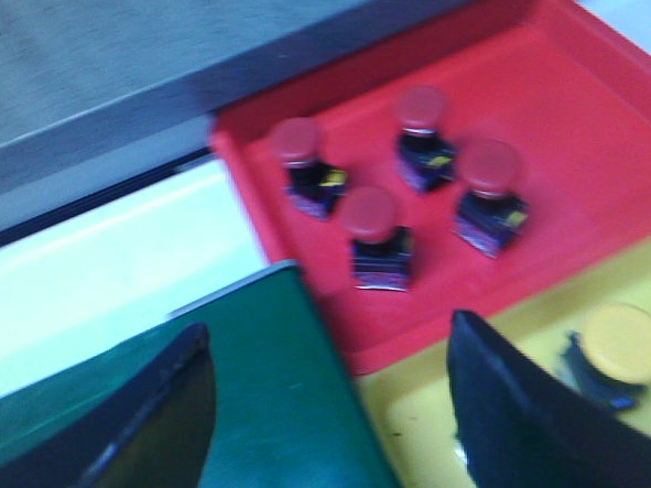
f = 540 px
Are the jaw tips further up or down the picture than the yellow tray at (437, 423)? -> Up
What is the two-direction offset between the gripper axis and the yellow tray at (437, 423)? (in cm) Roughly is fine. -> right 6 and down 16
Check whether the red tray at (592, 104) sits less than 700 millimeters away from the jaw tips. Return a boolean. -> True
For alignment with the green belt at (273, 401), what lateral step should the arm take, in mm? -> left 29
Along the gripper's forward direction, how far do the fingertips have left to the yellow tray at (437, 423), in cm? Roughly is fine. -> 16
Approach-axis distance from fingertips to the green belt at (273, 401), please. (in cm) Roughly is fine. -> 12
